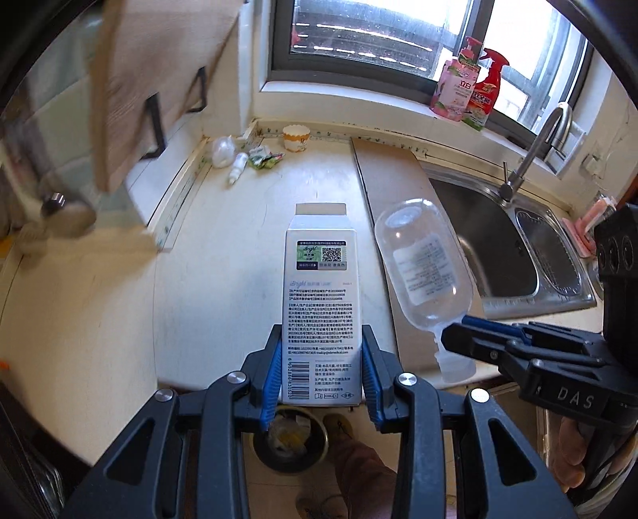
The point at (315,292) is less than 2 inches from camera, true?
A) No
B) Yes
A
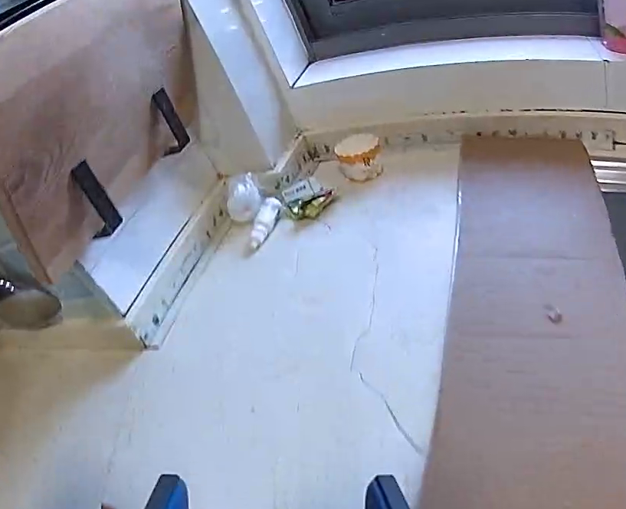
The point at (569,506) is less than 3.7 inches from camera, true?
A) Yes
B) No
B
